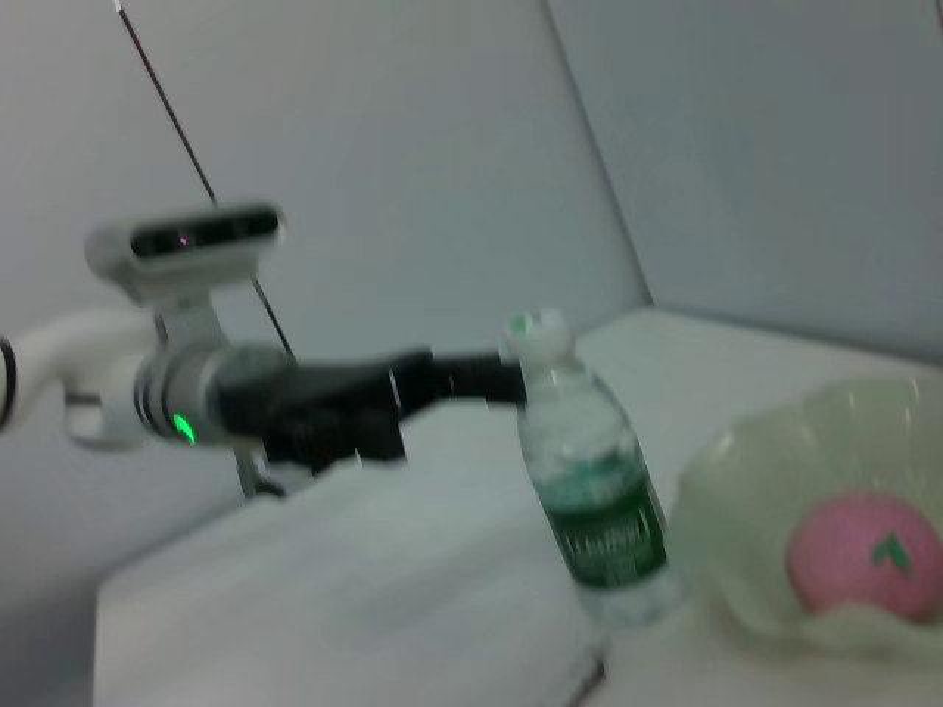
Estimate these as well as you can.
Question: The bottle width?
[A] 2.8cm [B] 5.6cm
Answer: B

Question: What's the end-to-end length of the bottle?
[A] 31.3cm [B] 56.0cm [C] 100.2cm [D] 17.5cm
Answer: D

